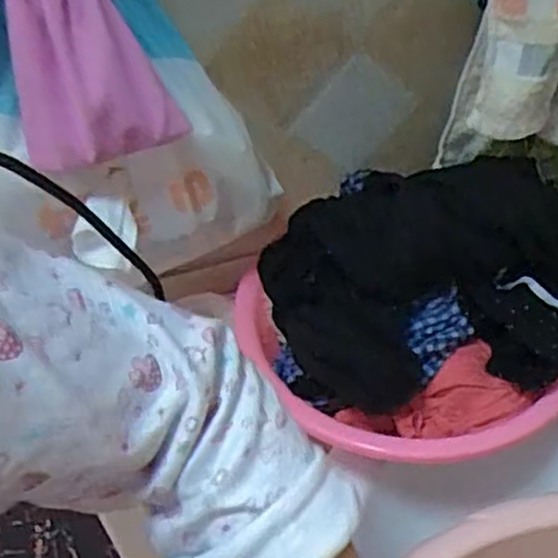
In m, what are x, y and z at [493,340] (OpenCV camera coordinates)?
(0.192, 0.054, 0.659)

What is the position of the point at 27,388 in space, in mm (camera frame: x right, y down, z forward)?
(-90, 41, 286)

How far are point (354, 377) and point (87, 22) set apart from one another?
0.340 metres

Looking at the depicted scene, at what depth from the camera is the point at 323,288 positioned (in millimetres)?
671

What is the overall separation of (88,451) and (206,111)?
0.363m

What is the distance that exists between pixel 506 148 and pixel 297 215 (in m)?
0.197

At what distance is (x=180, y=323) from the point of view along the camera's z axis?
1.166ft

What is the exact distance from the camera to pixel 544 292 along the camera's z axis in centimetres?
64.7

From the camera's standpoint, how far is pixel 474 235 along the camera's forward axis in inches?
25.75

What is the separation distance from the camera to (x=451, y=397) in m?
0.664

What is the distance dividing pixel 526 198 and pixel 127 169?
330 mm

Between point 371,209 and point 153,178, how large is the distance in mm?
178

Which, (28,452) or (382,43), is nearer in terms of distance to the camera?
(28,452)

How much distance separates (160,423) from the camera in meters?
0.332

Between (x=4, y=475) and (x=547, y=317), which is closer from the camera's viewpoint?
(x=4, y=475)

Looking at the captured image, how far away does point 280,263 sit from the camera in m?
0.691

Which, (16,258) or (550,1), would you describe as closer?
(16,258)

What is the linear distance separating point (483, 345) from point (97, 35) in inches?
15.73

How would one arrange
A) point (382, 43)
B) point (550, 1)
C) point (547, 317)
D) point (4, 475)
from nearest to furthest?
point (4, 475) < point (550, 1) < point (547, 317) < point (382, 43)

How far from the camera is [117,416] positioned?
31.3 cm

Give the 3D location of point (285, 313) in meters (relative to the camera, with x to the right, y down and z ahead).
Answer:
(0.007, 0.032, 0.689)

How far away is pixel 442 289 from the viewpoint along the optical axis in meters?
0.667

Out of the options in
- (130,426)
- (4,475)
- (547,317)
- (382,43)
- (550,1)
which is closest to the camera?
(4,475)
